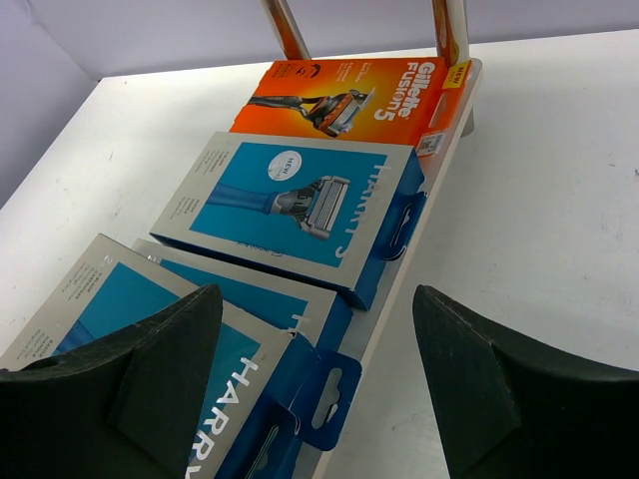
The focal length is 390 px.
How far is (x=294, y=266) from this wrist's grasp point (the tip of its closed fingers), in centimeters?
10.1

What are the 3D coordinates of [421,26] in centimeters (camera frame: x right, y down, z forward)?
(12.1, -24.6, 45.3)

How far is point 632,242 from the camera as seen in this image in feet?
0.911

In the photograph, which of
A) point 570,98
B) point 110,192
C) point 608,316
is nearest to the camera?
point 608,316

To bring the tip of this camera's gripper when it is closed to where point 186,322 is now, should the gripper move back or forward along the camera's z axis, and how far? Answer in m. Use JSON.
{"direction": "back", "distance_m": 0.038}

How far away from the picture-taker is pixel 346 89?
1.102ft

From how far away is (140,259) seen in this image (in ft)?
0.842

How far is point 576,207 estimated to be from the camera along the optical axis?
0.305 meters

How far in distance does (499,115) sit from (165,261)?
332 mm

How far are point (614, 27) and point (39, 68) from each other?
87.1 cm

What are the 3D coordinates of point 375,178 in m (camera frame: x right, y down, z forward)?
(0.039, -0.040, 0.263)

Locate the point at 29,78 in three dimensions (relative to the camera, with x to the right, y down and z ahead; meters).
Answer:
(-0.518, -0.288, 0.699)

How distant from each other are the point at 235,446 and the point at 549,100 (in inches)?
15.32

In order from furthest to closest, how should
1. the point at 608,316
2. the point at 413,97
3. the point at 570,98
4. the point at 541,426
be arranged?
the point at 570,98, the point at 413,97, the point at 608,316, the point at 541,426

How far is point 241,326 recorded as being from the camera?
20.3 centimetres

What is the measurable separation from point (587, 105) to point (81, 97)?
2.804 ft

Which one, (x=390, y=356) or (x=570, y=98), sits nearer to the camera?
(x=390, y=356)

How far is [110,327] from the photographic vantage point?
23.6 centimetres

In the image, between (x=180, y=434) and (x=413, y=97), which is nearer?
(x=180, y=434)

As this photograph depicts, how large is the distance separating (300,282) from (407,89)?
18.0 cm

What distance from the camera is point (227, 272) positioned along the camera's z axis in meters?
0.268

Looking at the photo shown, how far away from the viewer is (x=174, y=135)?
571 millimetres

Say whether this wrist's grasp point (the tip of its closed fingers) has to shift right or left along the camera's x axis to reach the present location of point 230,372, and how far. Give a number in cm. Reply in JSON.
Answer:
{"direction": "left", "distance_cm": 4.0}

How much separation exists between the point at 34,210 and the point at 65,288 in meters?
0.444

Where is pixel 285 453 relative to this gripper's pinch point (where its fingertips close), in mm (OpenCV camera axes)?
(-11, 77, 23)

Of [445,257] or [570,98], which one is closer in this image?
[445,257]

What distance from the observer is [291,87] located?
0.366 metres
